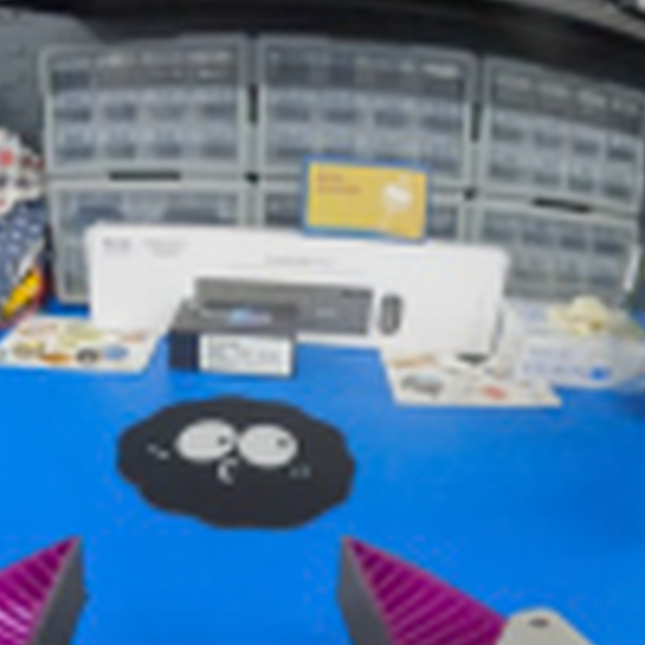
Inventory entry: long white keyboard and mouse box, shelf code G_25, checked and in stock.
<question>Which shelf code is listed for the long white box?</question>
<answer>G_25</answer>
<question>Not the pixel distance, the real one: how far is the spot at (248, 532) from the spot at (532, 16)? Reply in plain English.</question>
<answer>Straight line: 65.7 cm.</answer>
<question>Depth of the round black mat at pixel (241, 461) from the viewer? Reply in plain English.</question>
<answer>49.4 cm from the camera.</answer>
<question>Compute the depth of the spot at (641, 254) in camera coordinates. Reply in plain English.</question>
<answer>It's about 91.5 cm away.</answer>
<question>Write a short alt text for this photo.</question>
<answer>A gripper's purple-lined fingers reach over a blue surface toward a black cartoon face, with boxes and storage drawers behind.</answer>
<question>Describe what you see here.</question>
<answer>A blue work surface holds a dark wavy-edged shape with a cartoon face, with boxes and papers behind it, clear-fronted storage drawers at the back, and two purple-lined gripper fingers in front.</answer>
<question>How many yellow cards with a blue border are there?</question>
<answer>There is one.</answer>
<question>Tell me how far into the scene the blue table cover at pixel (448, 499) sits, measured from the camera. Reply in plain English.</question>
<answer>The camera is 46.9 cm from the blue table cover at pixel (448, 499).</answer>
